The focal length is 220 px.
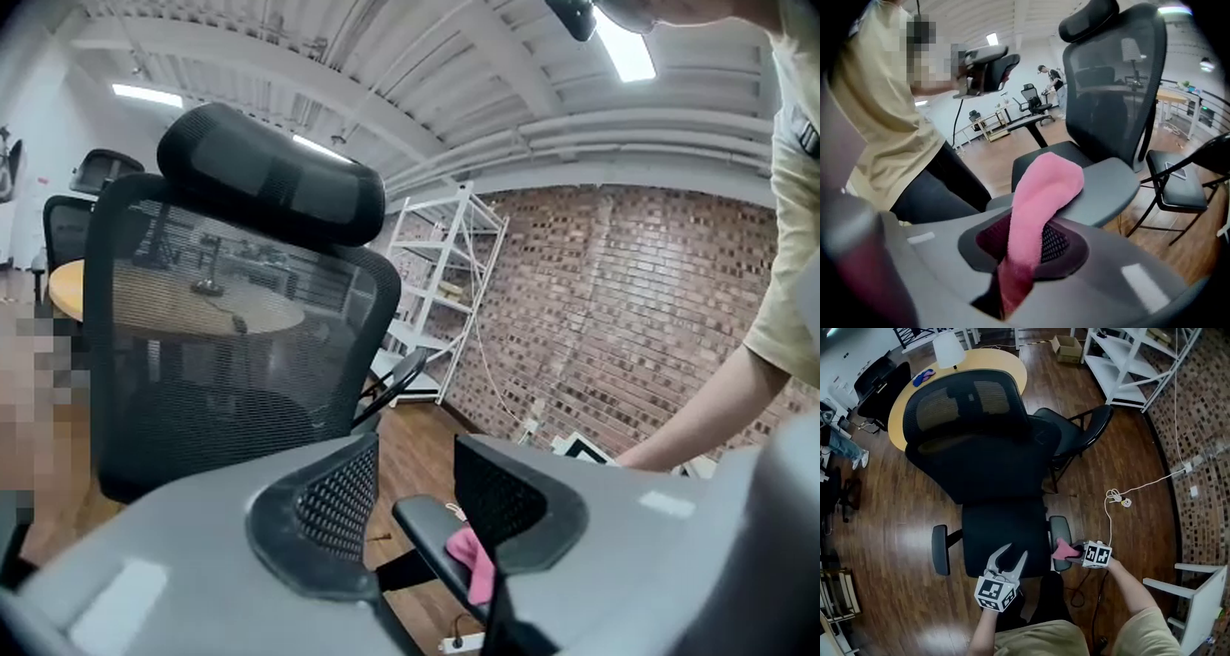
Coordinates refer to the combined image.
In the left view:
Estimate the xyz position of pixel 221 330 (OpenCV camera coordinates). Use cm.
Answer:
(-26.1, 0.4, 25.9)

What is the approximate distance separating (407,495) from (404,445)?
43.0 centimetres

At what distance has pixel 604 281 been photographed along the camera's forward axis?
48.71 inches

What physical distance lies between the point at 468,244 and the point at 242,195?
69.33 inches

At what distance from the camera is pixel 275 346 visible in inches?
11.95

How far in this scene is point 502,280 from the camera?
6.330 ft

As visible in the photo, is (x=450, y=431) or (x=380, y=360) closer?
(x=450, y=431)

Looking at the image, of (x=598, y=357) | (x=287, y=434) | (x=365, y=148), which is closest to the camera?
(x=287, y=434)

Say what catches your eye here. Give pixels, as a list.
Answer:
- cloth (470, 562)

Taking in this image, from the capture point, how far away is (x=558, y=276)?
59.91 inches

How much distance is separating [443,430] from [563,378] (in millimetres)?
1025

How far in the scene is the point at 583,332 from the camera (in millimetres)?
1312

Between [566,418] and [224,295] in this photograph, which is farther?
[566,418]

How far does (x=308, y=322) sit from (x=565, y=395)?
166.3 cm

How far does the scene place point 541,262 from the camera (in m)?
1.66

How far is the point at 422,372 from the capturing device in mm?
2461

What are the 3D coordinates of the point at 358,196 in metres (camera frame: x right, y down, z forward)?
(-0.080, -0.205, 0.315)

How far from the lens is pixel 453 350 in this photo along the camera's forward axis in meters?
2.18
